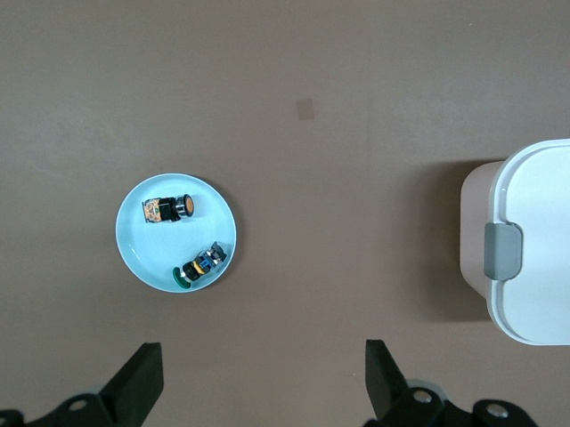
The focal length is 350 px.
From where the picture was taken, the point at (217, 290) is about 55.6 centimetres away.
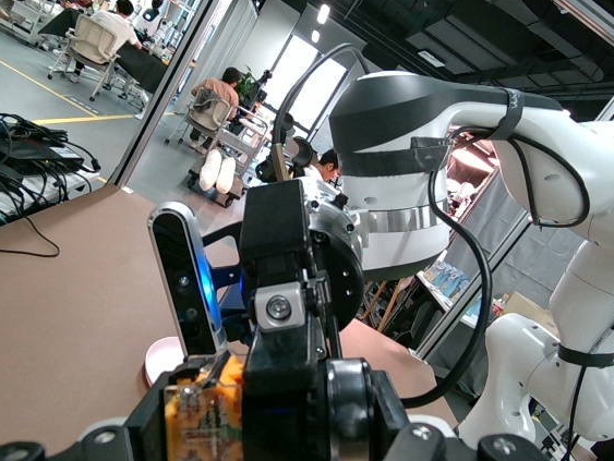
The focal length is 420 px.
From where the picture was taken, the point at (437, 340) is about 161.2 centimetres away.
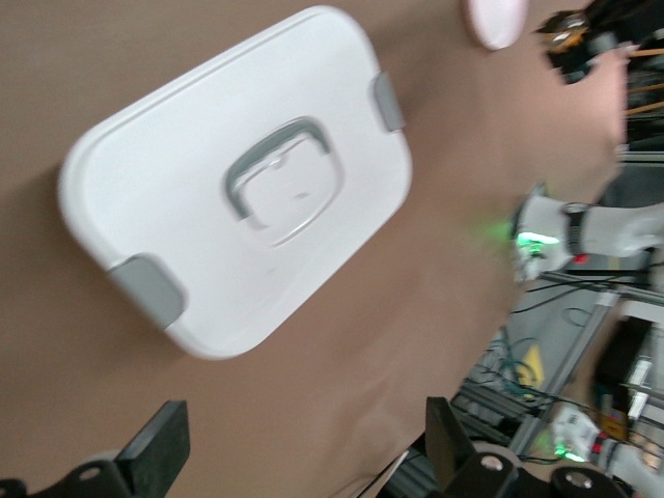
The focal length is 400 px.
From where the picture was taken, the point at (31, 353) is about 41.0 centimetres away.
